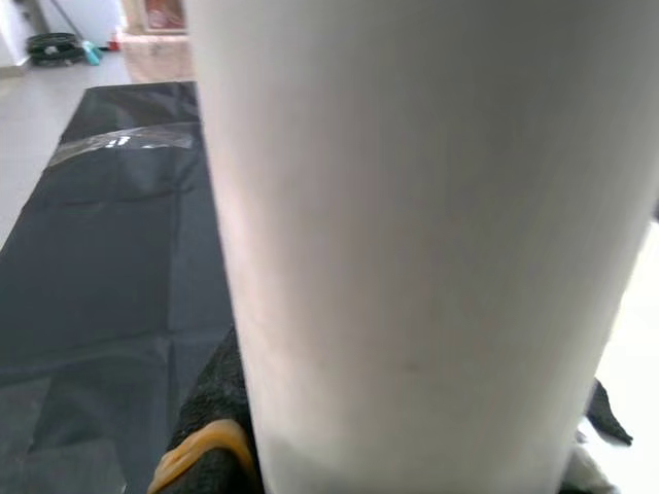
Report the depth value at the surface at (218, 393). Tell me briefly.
I'd say 67 mm.

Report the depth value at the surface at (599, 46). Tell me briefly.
I'd say 36 mm.

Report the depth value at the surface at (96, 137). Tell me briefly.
I'd say 534 mm.

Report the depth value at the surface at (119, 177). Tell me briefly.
I'd say 462 mm.

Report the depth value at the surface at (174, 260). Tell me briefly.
I'd say 359 mm.

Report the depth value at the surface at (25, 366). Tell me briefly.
I'd say 275 mm.

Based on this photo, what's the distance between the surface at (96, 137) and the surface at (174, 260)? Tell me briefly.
Just about 286 mm.

